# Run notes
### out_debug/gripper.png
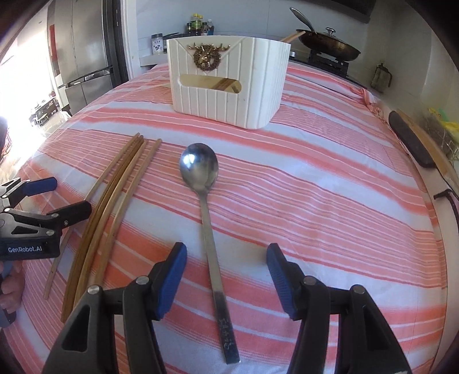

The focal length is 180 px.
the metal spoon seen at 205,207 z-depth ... 143 millimeters
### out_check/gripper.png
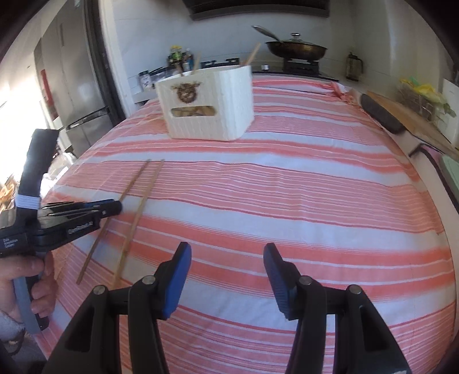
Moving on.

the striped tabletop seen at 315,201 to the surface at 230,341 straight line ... 164 millimeters
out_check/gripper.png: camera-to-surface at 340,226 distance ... 154 millimeters
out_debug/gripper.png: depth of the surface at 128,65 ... 538 millimeters
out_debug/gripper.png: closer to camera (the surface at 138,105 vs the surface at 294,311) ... The surface at 294,311
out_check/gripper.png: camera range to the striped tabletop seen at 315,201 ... 181 millimeters
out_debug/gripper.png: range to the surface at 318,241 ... 128 millimeters
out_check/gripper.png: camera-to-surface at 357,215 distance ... 158 millimeters
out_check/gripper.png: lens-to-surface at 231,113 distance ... 257 millimeters
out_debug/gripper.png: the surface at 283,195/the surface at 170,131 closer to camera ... The surface at 283,195
